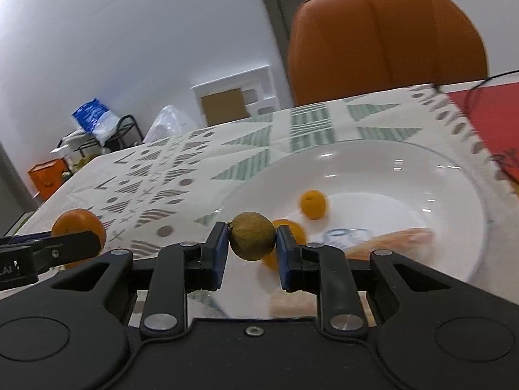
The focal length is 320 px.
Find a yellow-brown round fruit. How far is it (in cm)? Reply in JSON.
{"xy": [312, 203], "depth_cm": 25.9}
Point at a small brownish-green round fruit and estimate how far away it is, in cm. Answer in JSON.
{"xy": [251, 231], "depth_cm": 12.9}
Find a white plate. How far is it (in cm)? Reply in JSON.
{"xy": [381, 187], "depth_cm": 26.4}
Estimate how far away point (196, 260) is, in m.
0.096
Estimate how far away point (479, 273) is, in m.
0.165
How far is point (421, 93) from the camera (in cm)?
41.7
